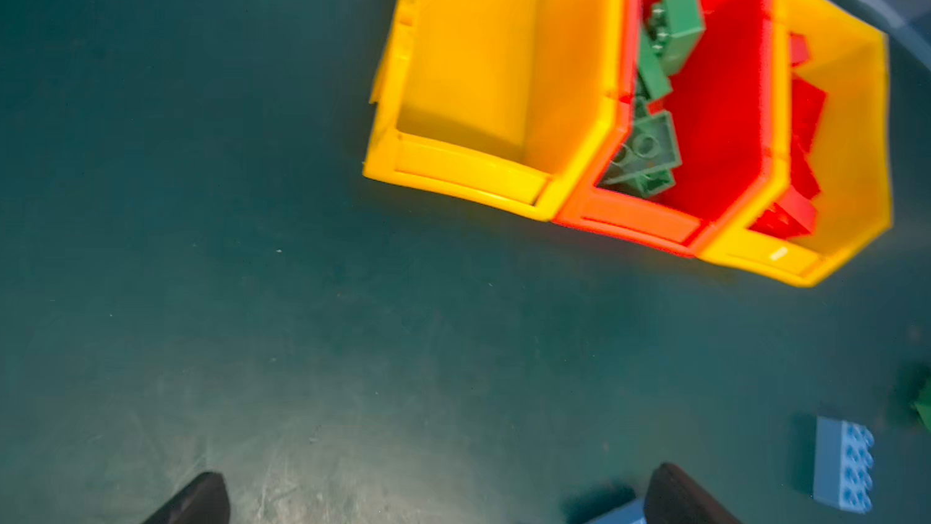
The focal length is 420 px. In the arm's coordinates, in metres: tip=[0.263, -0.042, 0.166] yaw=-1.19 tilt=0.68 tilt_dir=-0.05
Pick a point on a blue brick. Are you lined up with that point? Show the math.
Blue brick: pixel (843, 484)
Where the gripper would land if lowered vertically: (344, 366)
Offset right in the image ≈ 0.396 m
Offset up in the image ≈ -0.104 m
Image right, in the arm's axes = (cos(yaw), sin(yaw)) = (cos(-1.19), sin(-1.19)) = (0.372, -0.928)
Image up, in the arm's axes = (-sin(yaw), cos(yaw)) = (0.928, 0.372)
Move = offset right × image right + offset up × image up = 0.396 × (0.372, -0.928) + (-0.104) × (0.928, 0.372) = (0.051, -0.406) m
Target = tip + move = (0.263, -0.042) + (0.051, -0.406) = (0.314, -0.448) m
Distance to move = √(0.051² + (-0.406)²) = 0.409 m
Lined up (within 0.02 m)? 0.409 ≥ 0.02, so no
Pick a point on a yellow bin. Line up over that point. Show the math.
Yellow bin: pixel (497, 81)
Where the gripper would land if lowered vertically: (344, 366)
Offset right in the image ≈ 0.099 m
Offset up in the image ≈ 0.175 m
Image right, in the arm's axes = (cos(yaw), sin(yaw)) = (cos(-1.19), sin(-1.19)) = (0.372, -0.928)
Image up, in the arm's axes = (-sin(yaw), cos(yaw)) = (0.928, 0.372)
Move = offset right × image right + offset up × image up = 0.099 × (0.372, -0.928) + 0.175 × (0.928, 0.372) = (0.199, -0.027) m
Target = tip + move = (0.263, -0.042) + (0.199, -0.027) = (0.462, -0.069) m
Distance to move = √(0.199² + (-0.027)²) = 0.201 m
Already lined up (within 0.02 m)? 0.201 ≥ 0.02, so no
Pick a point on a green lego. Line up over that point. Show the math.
Green lego: pixel (678, 20)
Where the gripper would land if lowered vertically: (344, 366)
Offset right in the image ≈ 0.202 m
Offset up in the image ≈ 0.203 m
Image right, in the arm's axes = (cos(yaw), sin(yaw)) = (cos(-1.19), sin(-1.19)) = (0.372, -0.928)
Image up, in the arm's axes = (-sin(yaw), cos(yaw)) = (0.928, 0.372)
Move = offset right × image right + offset up × image up = 0.202 × (0.372, -0.928) + 0.203 × (0.928, 0.372) = (0.264, -0.112) m
Target = tip + move = (0.263, -0.042) + (0.264, -0.112) = (0.527, -0.154) m
Distance to move = √(0.264² + (-0.112)²) = 0.287 m
Already lined up (within 0.02 m)? 0.287 ≥ 0.02, so no
